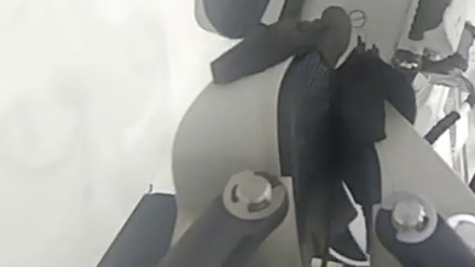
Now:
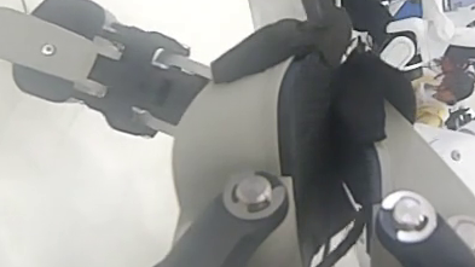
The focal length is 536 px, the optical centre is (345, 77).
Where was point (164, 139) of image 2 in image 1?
[52, 65]
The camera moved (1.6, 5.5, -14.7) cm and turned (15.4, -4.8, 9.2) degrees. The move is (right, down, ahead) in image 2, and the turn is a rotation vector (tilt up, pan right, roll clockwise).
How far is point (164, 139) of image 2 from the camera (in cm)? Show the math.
In image 1: (52, 65)
Lens distortion: small
Corrected for the turn = (52, 65) rotated by (-15.4, 4.8, -9.2) degrees = (111, 253)
Disparity in y = 253 - 139 = 114 px
Pixels from centre = 253 - 77 = 176 px
Depth = (focal length × move down - pixels from centre × move ahead) / disparity = (536 × 5.5 - 176 × (-14.7)) / 114 = (2948 - (-2587.2)) / 114 = 5535.2 / 114 = 48.6 cm
